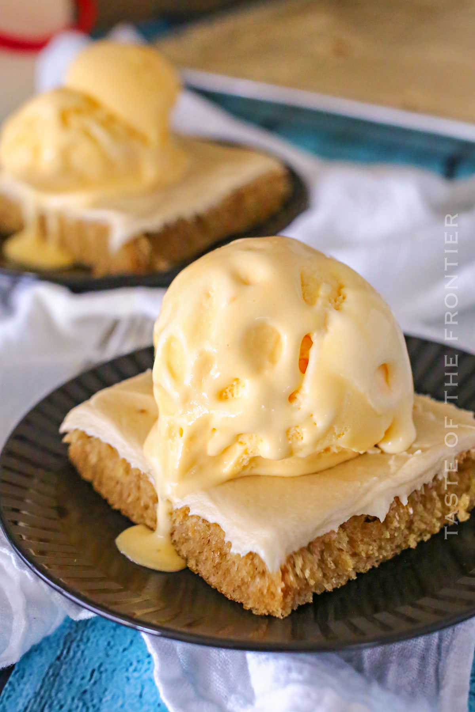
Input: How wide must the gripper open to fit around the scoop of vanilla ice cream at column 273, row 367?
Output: 5.8 centimeters
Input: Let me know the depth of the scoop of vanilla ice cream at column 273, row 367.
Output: 27.5 centimeters
